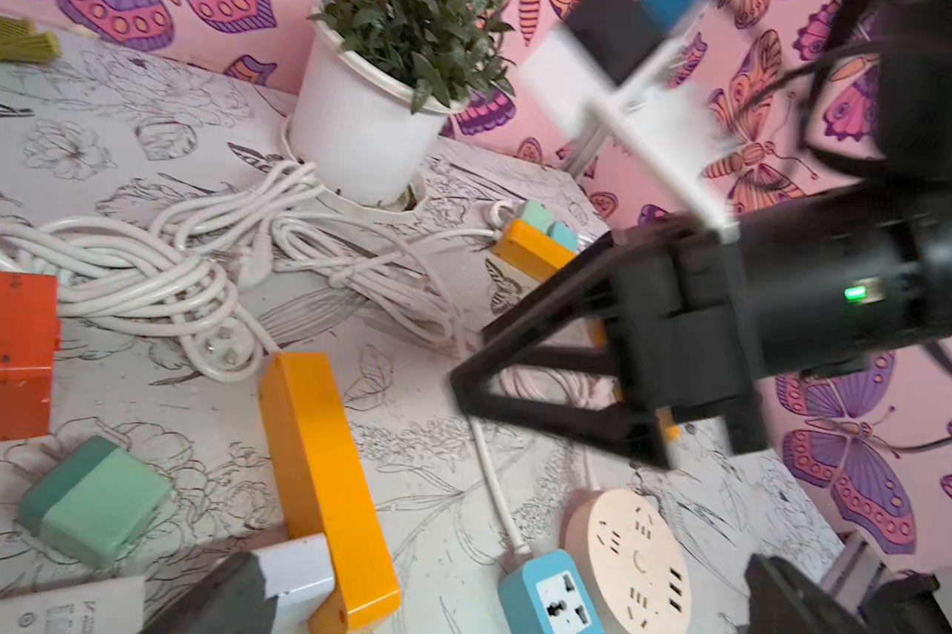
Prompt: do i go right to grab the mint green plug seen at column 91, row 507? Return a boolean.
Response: False

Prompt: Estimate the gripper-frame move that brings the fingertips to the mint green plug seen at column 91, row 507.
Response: 0.194 m to the left, 0.097 m down, 0.103 m forward

